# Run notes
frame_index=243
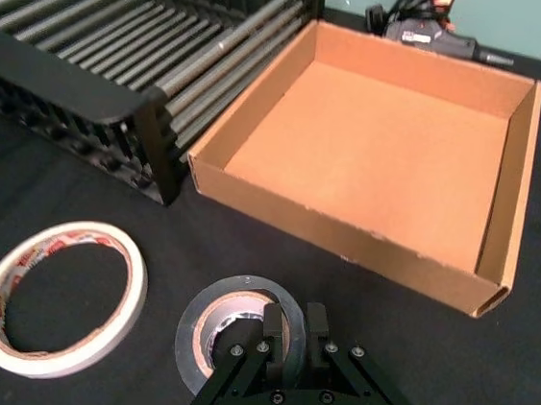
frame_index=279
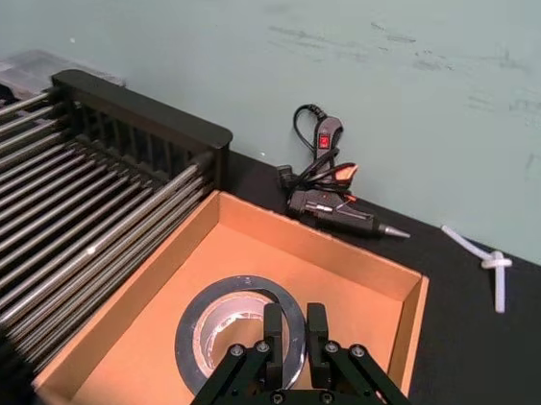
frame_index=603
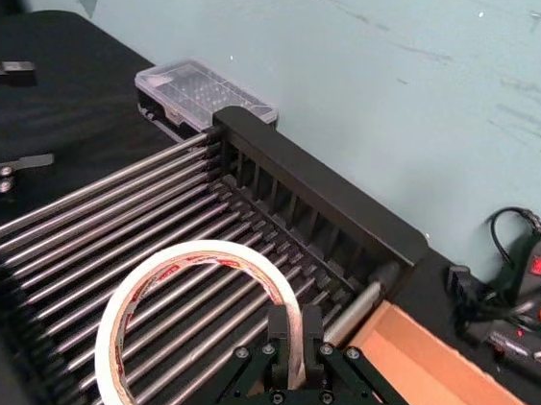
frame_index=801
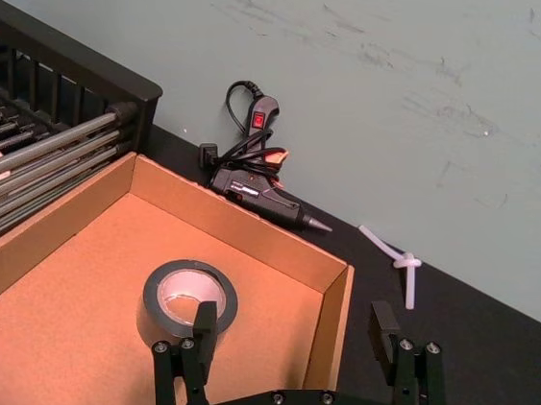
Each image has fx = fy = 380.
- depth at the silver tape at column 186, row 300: 26.6 centimeters
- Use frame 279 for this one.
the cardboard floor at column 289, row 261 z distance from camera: 35.1 centimeters
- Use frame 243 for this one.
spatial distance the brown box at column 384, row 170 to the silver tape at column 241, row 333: 16.1 centimeters
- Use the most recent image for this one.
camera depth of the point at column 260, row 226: 30.5 centimeters
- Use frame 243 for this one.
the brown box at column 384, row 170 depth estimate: 28.8 centimeters
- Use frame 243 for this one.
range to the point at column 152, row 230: 26.1 centimeters
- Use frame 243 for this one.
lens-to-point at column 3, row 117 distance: 33.9 centimeters
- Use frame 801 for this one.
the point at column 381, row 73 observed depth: 32.5 centimeters
